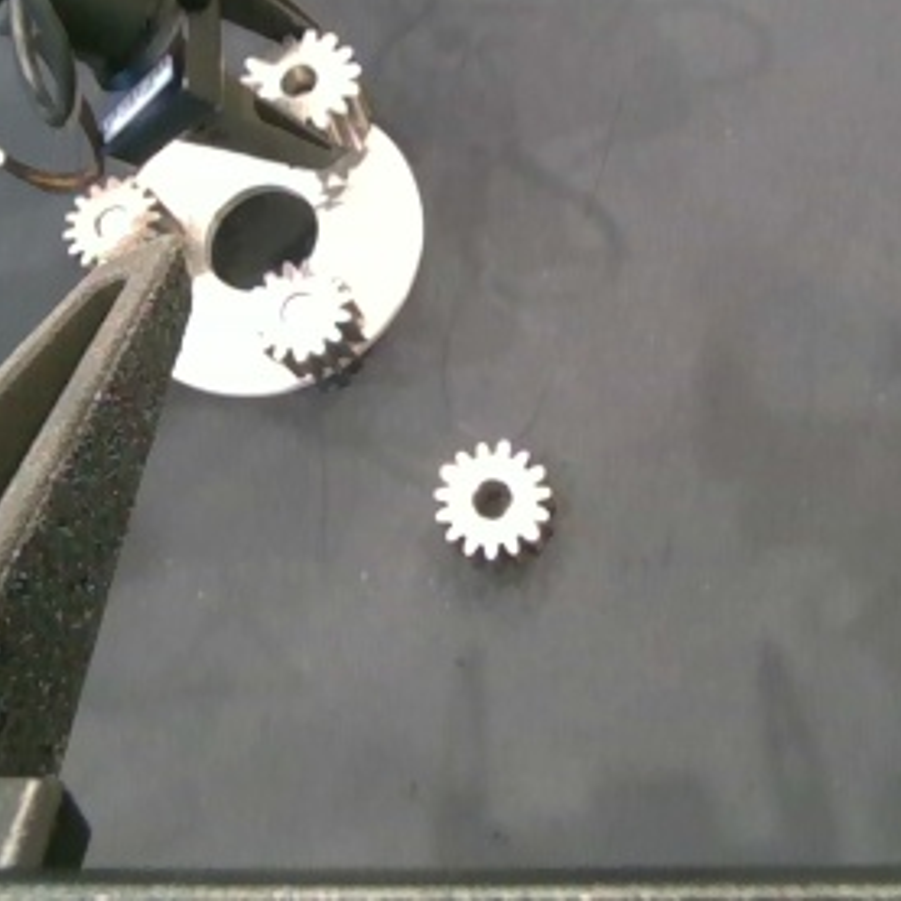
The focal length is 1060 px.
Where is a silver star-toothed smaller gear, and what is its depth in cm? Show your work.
Position in the image: (496, 496)
Edge pixels: (437, 500), (551, 500)
Span in the image = 551 - 437 = 114 px
Physical span ~ 4.1 cm
Depth = focal length * physical span / span in the image = 1060 * 4.1 / 114 = 38.1 cm
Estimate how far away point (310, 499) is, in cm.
41.0
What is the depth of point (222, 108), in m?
0.352
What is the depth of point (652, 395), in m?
0.407
